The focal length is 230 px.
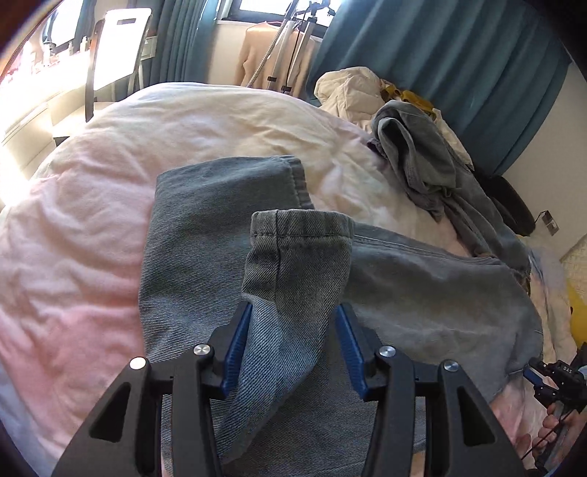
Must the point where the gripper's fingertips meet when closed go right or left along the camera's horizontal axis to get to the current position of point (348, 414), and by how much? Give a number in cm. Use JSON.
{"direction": "right", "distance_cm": 3.9}

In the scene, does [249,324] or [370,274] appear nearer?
[249,324]

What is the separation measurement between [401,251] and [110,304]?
270 millimetres

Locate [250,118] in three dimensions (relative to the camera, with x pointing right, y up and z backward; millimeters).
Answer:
(-60, 187, -274)

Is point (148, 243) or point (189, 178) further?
point (189, 178)

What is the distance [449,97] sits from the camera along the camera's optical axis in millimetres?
916

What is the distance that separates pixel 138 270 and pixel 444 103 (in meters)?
1.675

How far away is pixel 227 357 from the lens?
7.5 cm

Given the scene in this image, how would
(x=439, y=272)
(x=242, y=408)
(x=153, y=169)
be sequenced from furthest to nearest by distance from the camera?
(x=439, y=272), (x=153, y=169), (x=242, y=408)

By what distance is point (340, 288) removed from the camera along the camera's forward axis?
0.133 m

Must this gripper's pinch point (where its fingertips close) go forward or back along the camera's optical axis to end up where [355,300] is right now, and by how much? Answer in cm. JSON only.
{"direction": "forward", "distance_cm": 5.2}

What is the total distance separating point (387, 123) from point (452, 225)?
0.801 feet

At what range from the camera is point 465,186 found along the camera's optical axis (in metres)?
0.371

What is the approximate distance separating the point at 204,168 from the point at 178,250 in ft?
0.272

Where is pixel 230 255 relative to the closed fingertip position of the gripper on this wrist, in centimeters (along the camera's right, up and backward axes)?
(-4.1, 3.2, -1.6)

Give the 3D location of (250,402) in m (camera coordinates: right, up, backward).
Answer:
(-0.021, -0.073, -0.089)

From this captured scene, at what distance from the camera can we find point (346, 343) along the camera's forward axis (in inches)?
3.68

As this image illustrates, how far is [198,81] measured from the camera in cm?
102.6

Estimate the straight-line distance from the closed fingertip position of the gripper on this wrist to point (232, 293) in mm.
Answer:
39

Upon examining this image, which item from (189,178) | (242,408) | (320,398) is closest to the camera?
(242,408)

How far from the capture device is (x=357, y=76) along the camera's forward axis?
2.500 ft

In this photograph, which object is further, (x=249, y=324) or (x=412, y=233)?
(x=412, y=233)

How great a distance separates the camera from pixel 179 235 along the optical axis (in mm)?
140

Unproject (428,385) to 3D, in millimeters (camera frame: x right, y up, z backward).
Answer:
(50, -50, -61)

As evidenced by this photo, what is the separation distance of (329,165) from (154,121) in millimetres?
242

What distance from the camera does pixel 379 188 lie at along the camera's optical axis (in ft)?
1.012
